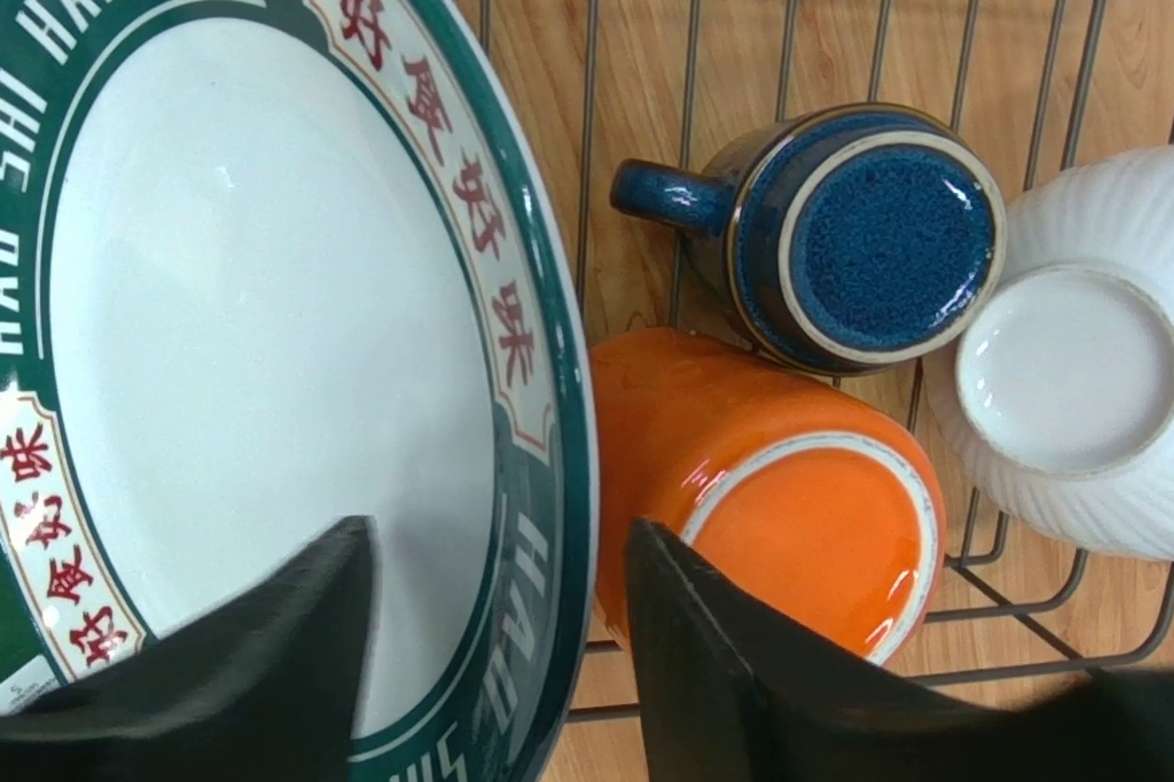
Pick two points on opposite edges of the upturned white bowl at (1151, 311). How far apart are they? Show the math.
Real size ≈ 10.7 cm
Edges: (1151, 150), (1151, 559)
Size in the image = 559 − 150 = 409 px
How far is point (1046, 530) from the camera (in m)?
0.248
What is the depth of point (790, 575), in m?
0.194
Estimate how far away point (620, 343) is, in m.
0.253
